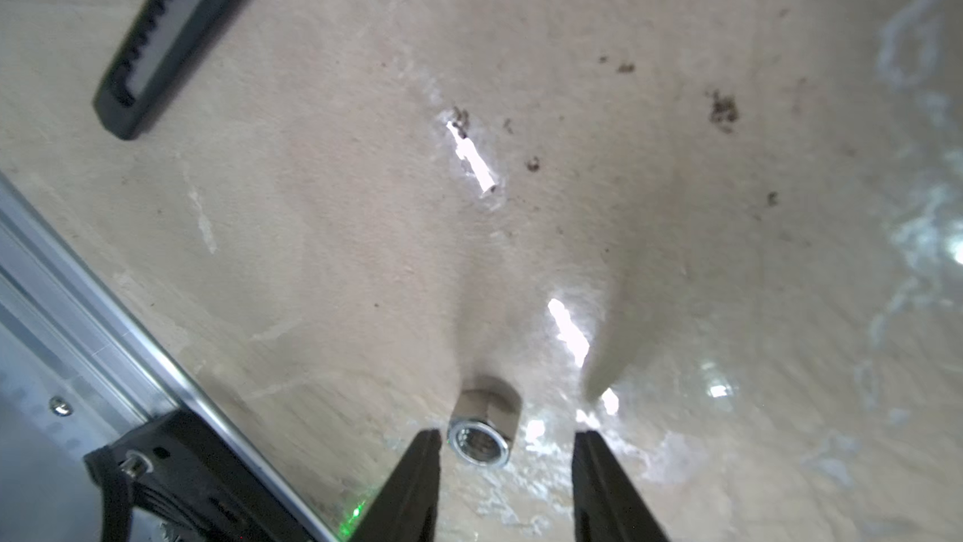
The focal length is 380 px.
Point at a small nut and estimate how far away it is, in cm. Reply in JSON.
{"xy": [484, 419], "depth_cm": 10.0}
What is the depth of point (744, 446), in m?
0.092
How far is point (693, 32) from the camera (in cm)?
6.1
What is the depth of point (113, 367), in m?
0.154
